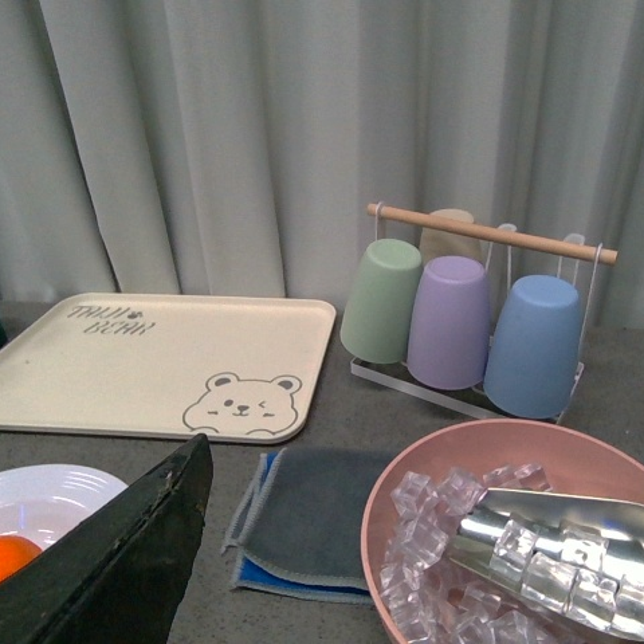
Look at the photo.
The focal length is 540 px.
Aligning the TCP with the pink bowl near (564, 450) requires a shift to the right.
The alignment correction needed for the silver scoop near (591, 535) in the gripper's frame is 11.6 cm to the right and 18.9 cm down.
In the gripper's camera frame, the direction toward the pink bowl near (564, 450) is down.
